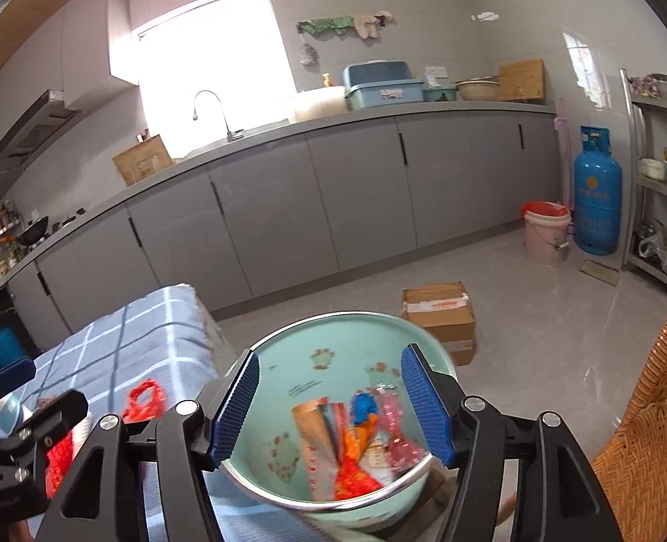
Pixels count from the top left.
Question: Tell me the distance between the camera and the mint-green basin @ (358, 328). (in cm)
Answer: Depth: 30.9 centimetres.

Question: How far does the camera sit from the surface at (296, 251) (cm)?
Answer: It's roughly 124.4 centimetres from the lens.

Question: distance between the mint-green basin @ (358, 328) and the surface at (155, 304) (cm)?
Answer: Looks like 39.2 centimetres.

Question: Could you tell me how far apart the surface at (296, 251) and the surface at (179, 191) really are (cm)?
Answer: roughly 58.4 centimetres

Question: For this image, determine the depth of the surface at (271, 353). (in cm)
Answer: 30.1 centimetres or so.

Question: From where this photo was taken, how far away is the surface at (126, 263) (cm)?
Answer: Maybe 107.6 centimetres.

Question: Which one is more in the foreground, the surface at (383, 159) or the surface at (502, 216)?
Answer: Closer: the surface at (383, 159)

